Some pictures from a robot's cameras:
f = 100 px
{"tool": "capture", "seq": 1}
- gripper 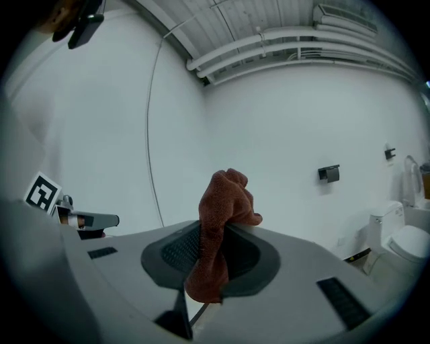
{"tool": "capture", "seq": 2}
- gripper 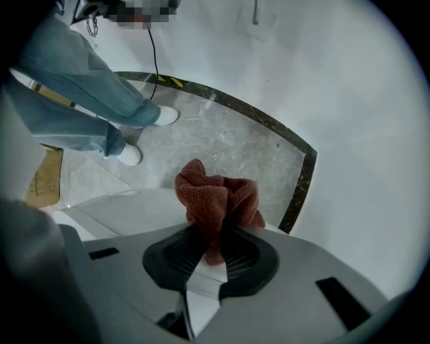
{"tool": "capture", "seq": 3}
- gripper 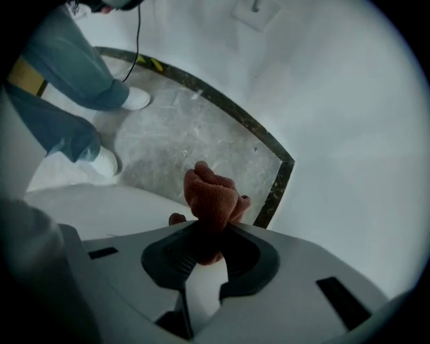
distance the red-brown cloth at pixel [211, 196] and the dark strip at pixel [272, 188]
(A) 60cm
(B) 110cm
(A)

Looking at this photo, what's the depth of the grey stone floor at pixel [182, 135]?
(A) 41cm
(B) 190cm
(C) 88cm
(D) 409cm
(A)

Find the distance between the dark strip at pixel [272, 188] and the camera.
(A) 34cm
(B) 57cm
(B)

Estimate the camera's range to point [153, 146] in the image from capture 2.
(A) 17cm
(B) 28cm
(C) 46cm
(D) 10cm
(C)

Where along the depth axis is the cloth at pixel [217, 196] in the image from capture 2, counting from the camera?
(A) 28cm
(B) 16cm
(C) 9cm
(C)

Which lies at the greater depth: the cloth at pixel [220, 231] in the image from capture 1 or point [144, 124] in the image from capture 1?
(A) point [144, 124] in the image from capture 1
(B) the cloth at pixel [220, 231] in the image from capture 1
(A)

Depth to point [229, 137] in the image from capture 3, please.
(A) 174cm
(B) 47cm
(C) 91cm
(B)

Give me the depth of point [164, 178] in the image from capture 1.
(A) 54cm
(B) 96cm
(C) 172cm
(A)

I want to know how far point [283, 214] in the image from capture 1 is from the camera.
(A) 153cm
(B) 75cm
(B)

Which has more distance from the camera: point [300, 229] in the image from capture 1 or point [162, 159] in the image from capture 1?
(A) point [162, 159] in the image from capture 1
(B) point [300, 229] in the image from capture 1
(B)

